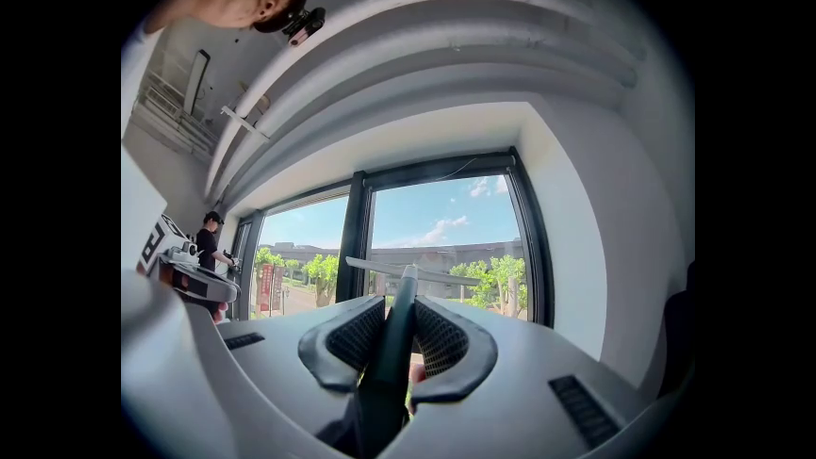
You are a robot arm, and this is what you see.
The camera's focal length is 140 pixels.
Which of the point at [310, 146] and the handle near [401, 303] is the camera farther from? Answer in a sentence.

Comparing the point at [310, 146] with the handle near [401, 303], the object at greater depth is the point at [310, 146].

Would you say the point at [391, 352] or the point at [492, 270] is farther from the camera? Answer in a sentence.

Comparing how far the point at [391, 352] and the point at [492, 270] are from the camera, the farther is the point at [492, 270].

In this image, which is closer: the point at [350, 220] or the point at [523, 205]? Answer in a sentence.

Of the point at [523, 205] and the point at [350, 220], the one nearer the lens is the point at [523, 205].

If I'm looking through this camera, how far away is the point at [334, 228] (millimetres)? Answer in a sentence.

Measured from the camera, the point at [334, 228] is 941 millimetres away.

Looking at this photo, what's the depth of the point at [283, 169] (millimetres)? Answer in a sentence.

The point at [283, 169] appears at a camera distance of 743 millimetres.

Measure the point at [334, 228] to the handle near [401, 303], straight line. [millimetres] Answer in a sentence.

Measured in 3D, the distance from the point at [334, 228] to the handle near [401, 303] is 980 millimetres.

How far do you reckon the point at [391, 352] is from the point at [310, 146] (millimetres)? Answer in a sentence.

Going straight from the point at [391, 352] to the point at [310, 146] covers 1029 millimetres.

